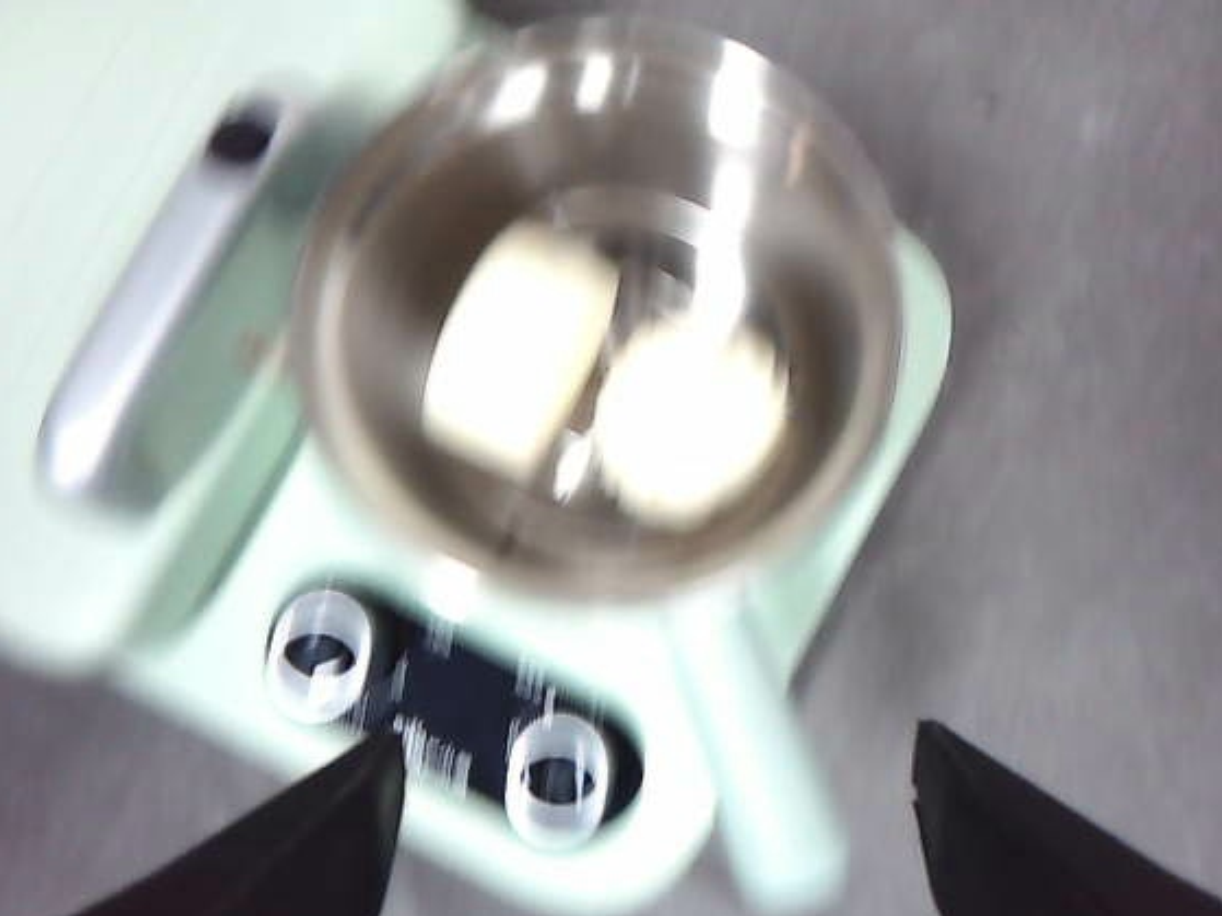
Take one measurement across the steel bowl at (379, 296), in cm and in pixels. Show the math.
True size ≈ 14.7 cm
Opposite edges: (296, 307), (897, 307)
Apparent size = 897 − 296 = 601 px
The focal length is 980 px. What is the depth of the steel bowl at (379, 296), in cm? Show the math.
Depth = focal length × true size ÷ apparent size = 980 × 14.7 ÷ 601 = 24.0 cm
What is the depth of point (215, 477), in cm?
30.3
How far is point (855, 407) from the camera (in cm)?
24.8
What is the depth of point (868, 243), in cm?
23.9
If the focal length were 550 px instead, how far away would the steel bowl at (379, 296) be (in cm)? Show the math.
Depth = focal length × true size ÷ apparent size = 550 × 14.7 ÷ 601 = 13.5 cm
